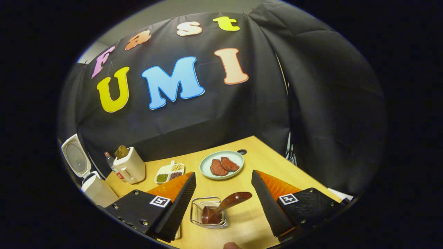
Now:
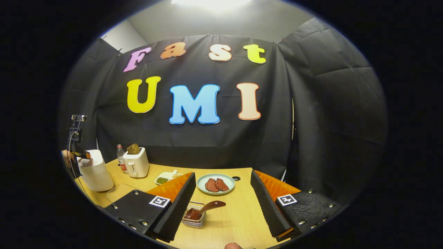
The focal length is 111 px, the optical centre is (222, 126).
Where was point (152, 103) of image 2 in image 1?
[127, 95]
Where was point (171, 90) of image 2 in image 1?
[143, 74]
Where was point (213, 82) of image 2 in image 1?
[188, 55]
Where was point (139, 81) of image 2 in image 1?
[108, 78]
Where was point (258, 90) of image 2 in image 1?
[238, 54]
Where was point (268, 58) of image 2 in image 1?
[241, 26]
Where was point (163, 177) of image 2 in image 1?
[163, 173]
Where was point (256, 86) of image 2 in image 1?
[235, 50]
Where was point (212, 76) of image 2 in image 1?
[185, 50]
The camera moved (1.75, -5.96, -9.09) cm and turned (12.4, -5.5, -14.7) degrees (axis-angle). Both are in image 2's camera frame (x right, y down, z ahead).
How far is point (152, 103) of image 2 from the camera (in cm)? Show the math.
Match in image 1: (127, 95)
Lens distortion: too large to triangulate
Estimated depth ≈ 65.8 cm
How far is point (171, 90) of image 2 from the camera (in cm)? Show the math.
Match in image 1: (143, 74)
Lens distortion: too large to triangulate
Estimated depth ≈ 68.9 cm
